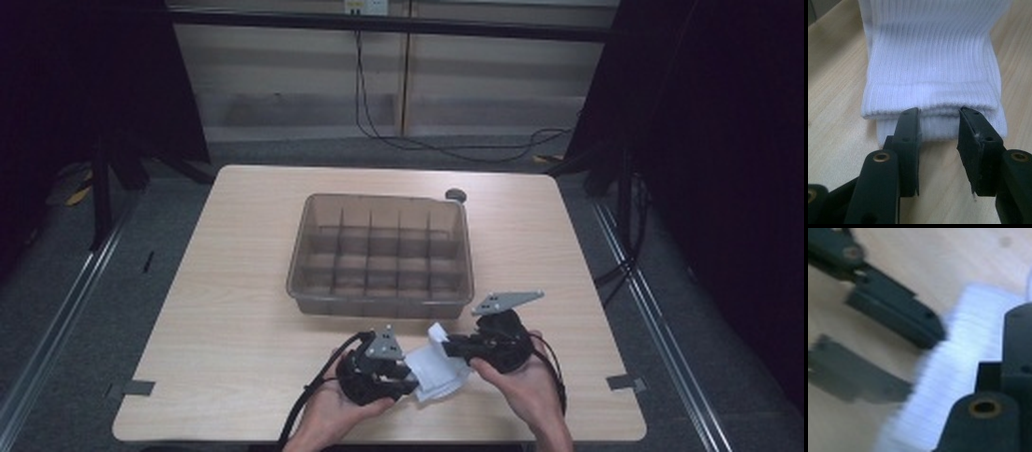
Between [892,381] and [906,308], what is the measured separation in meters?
0.030

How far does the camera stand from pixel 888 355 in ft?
0.674

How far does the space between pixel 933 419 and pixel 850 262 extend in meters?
0.066

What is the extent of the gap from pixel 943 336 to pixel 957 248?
6.0 centimetres

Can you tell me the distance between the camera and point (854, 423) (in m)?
0.199

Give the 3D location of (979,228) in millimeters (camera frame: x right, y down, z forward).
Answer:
(29, -55, 211)

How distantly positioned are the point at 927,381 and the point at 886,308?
0.034 m

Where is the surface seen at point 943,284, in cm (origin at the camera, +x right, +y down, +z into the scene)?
(1.2, -2.7, 20.8)

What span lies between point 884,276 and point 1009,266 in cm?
5.9

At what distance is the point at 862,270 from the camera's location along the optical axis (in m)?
0.172

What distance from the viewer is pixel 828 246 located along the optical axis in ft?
0.538

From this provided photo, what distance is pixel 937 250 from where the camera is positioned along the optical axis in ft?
0.712

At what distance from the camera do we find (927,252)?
219 mm

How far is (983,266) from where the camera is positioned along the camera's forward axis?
0.203m

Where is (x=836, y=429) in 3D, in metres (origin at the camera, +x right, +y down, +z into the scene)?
(-0.034, 0.038, 0.202)

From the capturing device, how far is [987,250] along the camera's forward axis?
205mm

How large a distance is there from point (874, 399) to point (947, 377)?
0.027 metres

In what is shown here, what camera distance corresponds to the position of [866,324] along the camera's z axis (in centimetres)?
21.7
